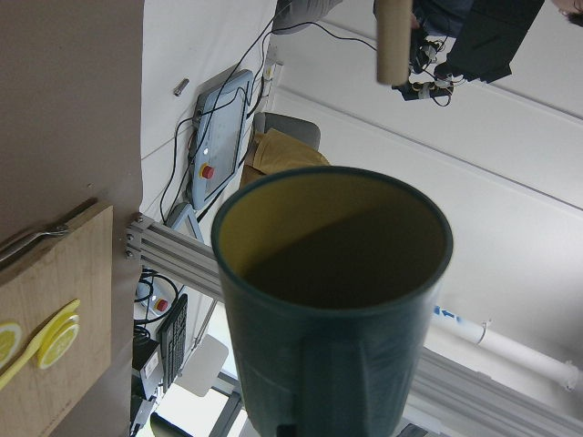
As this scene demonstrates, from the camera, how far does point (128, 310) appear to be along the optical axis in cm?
74.7

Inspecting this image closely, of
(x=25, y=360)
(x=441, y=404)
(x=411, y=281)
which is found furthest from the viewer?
(x=441, y=404)

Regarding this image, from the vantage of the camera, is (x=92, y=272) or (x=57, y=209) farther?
(x=92, y=272)

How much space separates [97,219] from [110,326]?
247 millimetres

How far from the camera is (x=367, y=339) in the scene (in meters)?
0.109

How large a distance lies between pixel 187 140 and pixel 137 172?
297 mm

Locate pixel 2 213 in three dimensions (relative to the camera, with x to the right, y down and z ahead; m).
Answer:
(-0.266, -0.007, 0.388)

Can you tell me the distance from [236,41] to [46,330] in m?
0.644

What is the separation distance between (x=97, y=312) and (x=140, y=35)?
0.391 meters

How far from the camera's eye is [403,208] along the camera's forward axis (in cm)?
14.8

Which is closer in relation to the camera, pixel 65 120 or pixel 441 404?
pixel 65 120

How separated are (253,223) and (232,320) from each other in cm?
3.9

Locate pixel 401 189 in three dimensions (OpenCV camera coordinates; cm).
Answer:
(3.8, -1.1, 14.6)

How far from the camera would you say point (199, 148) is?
944mm

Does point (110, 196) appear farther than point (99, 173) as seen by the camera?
Yes

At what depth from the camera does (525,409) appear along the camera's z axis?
52.8cm

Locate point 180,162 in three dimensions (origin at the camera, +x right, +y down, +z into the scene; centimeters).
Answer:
(-23.4, -12.3, 89.2)

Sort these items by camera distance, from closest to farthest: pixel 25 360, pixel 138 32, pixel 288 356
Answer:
pixel 288 356 < pixel 138 32 < pixel 25 360

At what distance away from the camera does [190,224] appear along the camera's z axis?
1.058 m

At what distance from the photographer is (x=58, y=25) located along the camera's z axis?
1.128 ft

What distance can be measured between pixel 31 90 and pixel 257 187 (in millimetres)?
304

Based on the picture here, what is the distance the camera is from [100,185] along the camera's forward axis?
519 millimetres

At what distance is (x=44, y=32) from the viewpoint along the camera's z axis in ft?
1.097
